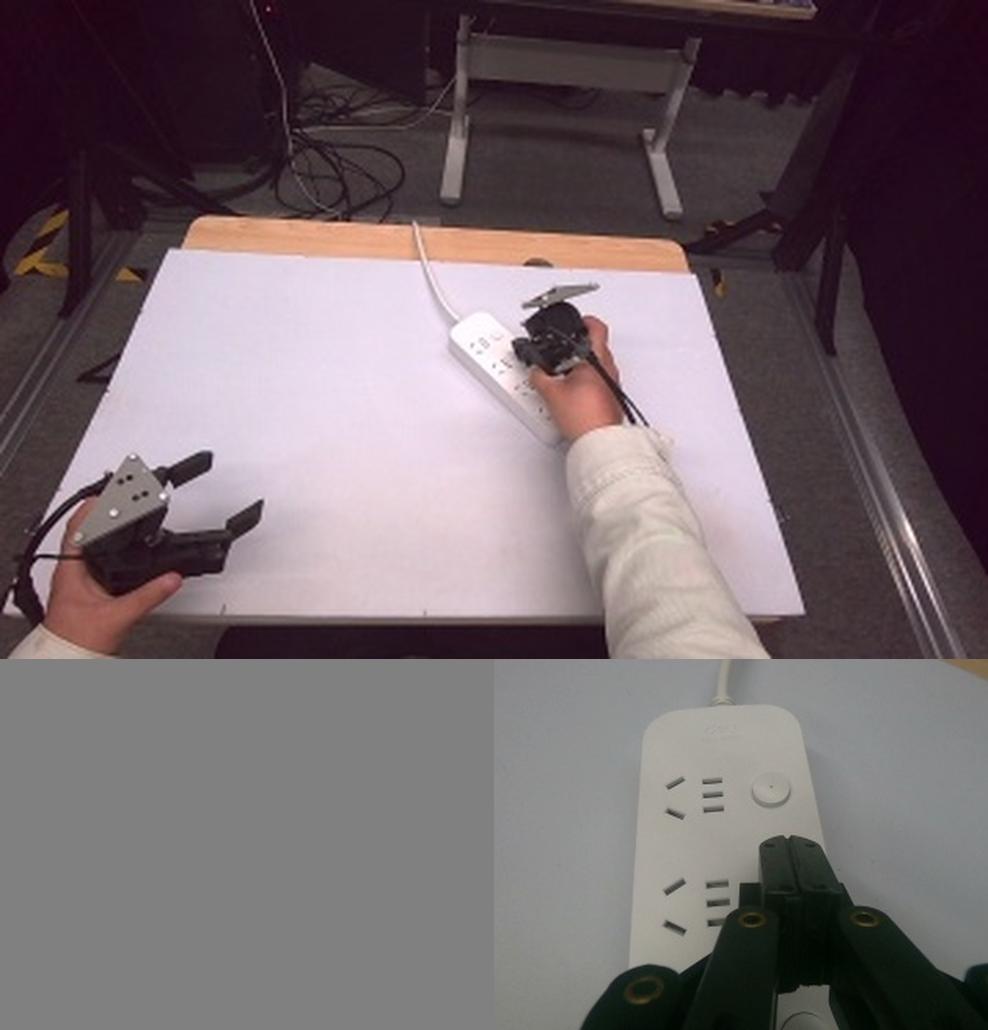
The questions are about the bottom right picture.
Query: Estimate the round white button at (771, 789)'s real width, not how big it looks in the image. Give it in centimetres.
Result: Approximately 1.4 cm
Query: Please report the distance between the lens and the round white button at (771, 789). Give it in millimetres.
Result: Approximately 127 mm
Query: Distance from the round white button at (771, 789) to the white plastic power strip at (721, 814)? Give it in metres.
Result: Approximately 0.021 m
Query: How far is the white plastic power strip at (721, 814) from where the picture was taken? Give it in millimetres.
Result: Approximately 124 mm
